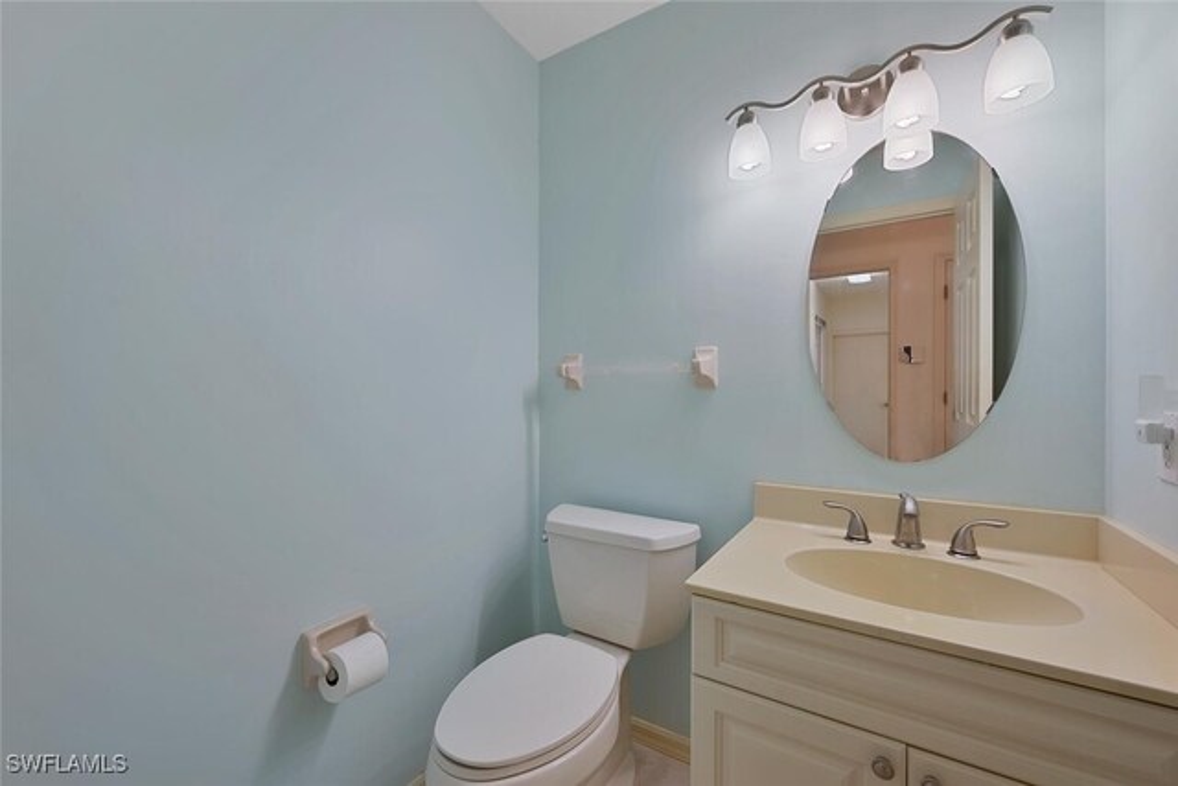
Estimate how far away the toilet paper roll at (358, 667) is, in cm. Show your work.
Endpoints: (317, 685), (387, 649)
Actual size ~ 17.9 cm
Size in pixels = sqrt((387 - 317)**2 + (685 - 649)**2) = 79 px
Focal length ~ 470 px
Depth = focal length * actual size / size in pixels = 470 * 17.9 / 79 = 106.5 cm
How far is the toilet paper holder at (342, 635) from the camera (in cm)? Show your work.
Endpoints: (304, 678), (380, 630)
Actual size ~ 21.5 cm
Size in pixels = sqrt((380 - 304)**2 + (678 - 630)**2) = 90 px
Depth = focal length * actual size / size in pixels = 470 * 21.5 / 90 = 112.3 cm
